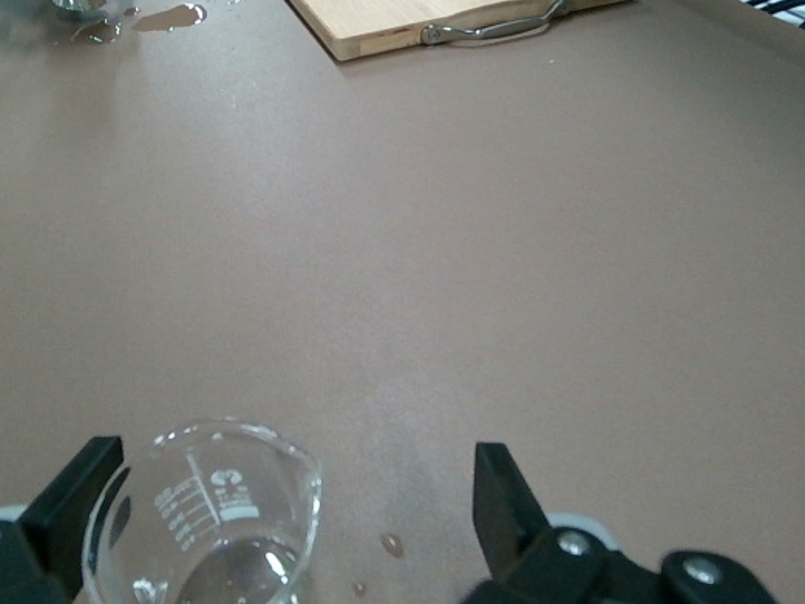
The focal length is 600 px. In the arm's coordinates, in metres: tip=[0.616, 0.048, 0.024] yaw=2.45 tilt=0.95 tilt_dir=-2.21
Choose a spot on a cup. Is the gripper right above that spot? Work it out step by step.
Cup: pixel (207, 518)
Spot straight below the gripper: (315, 497)
Offset right in the picture ≈ -0.031 m
Offset up in the picture ≈ -0.006 m
Picture right, in the arm's axes = (cos(yaw), sin(yaw)) = (cos(2.45), sin(2.45)) = (-0.770, 0.638)
Picture up, in the arm's axes = (-sin(yaw), cos(yaw)) = (-0.638, -0.770)
Move = offset right · picture right + offset up · picture up = -0.031 · (-0.770, 0.638) + (-0.006) · (-0.638, -0.770) = (0.028, -0.015) m
Target = tip + move = (0.616, 0.048) + (0.028, -0.015) = (0.644, 0.033) m
Distance to move = √(0.028² + (-0.015)²) = 0.032 m
Lined up (within 0.02 m)? 0.032 ≥ 0.02, so no
